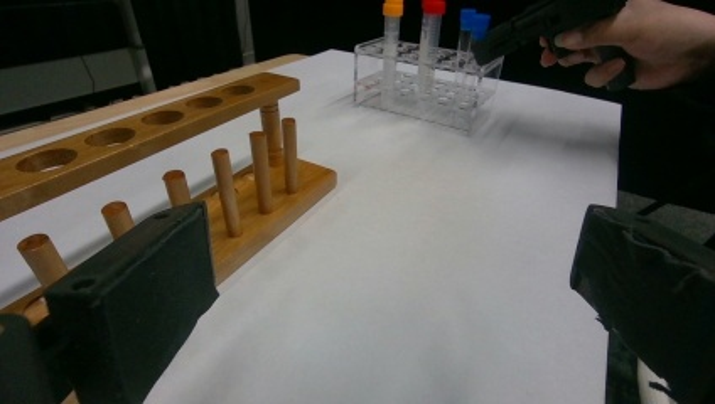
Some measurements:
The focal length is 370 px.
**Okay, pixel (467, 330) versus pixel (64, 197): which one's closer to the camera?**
pixel (467, 330)

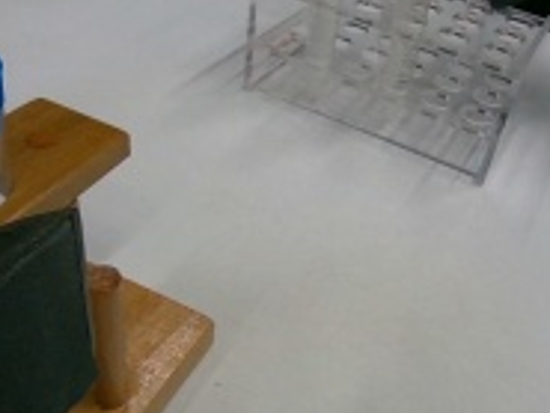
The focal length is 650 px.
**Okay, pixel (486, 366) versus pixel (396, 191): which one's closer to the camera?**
pixel (486, 366)

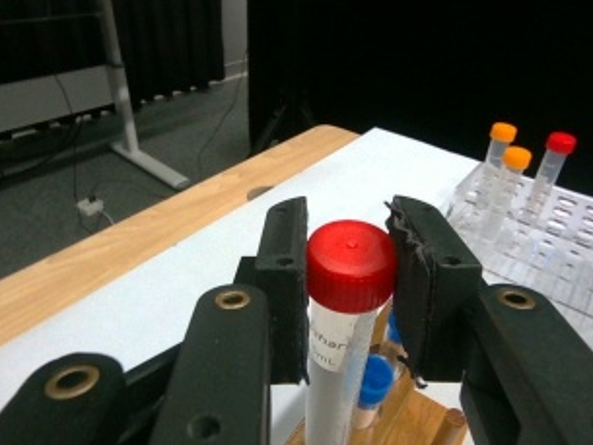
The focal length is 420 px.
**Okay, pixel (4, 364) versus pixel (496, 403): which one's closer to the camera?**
pixel (496, 403)

